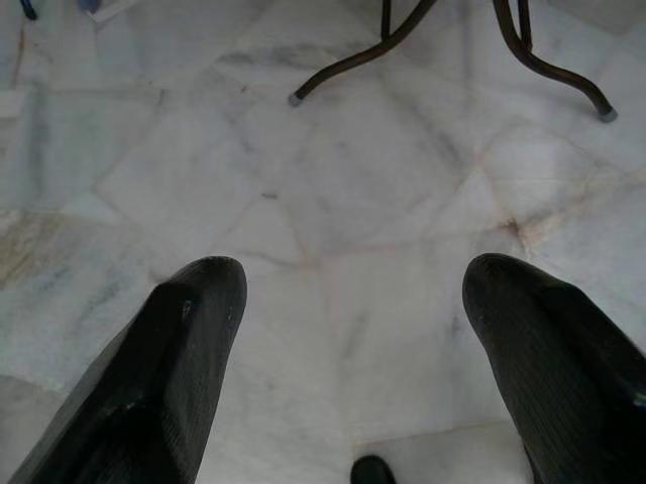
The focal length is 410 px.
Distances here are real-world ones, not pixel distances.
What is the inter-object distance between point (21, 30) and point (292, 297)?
0.976 m

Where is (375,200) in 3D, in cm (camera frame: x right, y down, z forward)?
(9.7, -7.9, 79.4)

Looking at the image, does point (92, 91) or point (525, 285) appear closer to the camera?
point (525, 285)

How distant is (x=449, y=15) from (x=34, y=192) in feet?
3.247

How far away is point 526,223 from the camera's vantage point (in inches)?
29.43

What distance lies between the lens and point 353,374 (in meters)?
0.680

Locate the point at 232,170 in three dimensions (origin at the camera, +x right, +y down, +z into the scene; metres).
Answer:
(-0.191, -0.144, 0.844)

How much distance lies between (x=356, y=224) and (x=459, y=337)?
27.0 centimetres

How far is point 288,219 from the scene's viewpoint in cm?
79.7

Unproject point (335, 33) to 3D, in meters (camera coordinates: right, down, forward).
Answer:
(0.023, -0.473, 0.932)

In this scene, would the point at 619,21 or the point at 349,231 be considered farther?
the point at 619,21

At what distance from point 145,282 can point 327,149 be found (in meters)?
0.442

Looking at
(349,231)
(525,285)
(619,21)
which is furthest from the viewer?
(619,21)

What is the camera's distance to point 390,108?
861mm

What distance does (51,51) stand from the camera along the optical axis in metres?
0.984

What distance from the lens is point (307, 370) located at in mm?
690

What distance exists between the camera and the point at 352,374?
0.680 metres

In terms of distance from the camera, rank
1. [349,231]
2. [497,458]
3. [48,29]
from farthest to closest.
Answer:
[48,29]
[349,231]
[497,458]

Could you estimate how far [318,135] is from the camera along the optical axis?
854mm

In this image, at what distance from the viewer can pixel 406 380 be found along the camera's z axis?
66.8 centimetres

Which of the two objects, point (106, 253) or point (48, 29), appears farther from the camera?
point (48, 29)

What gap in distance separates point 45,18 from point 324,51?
719 mm
